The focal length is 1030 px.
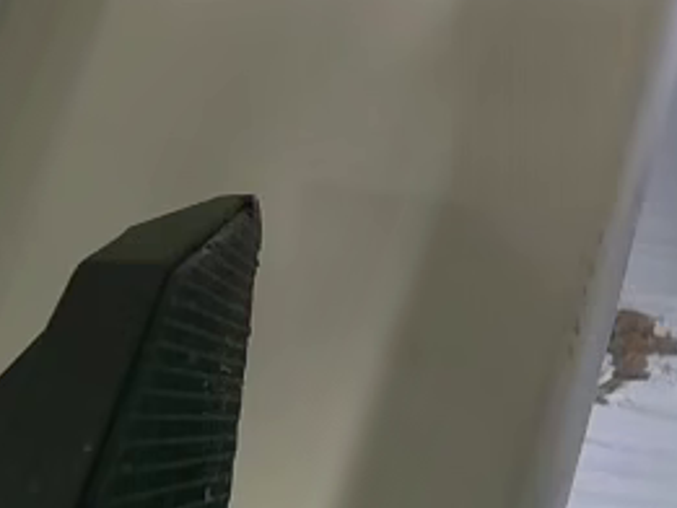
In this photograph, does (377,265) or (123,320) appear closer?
(123,320)

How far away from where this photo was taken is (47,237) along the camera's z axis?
0.405 ft

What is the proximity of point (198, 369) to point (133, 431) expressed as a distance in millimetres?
15

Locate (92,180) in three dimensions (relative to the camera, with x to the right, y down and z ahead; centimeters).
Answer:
(-2.9, -0.9, 12.3)

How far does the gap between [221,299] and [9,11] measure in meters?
0.06

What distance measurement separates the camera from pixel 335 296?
0.395ft

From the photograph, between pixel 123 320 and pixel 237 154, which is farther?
pixel 237 154

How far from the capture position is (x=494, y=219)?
0.12 meters

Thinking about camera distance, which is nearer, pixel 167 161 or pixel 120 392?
pixel 120 392

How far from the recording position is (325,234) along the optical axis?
0.397 feet

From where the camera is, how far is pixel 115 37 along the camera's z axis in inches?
4.85

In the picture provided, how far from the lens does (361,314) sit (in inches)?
4.72

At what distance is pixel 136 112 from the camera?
12.3cm

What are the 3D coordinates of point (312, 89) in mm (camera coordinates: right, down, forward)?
(-3, -20, 122)

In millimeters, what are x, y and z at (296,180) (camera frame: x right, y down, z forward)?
(-5, -9, 122)

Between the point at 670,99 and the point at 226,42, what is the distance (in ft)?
0.17

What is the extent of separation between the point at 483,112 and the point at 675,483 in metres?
0.05

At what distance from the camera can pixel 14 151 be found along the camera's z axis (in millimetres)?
124

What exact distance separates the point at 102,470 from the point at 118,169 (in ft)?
0.21

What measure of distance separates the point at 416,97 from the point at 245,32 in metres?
0.02

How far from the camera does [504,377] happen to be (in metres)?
0.12
